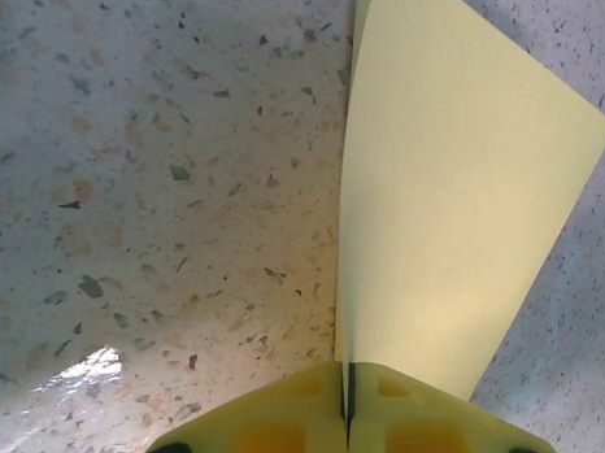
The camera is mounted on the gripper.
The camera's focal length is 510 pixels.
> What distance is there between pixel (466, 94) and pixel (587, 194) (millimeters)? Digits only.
106
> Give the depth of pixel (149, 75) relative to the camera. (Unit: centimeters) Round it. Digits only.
9
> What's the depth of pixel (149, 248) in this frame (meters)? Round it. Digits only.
0.10
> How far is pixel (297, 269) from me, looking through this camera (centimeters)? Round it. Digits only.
12
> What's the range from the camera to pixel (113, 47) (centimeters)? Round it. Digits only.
9
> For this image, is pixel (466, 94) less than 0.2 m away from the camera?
yep
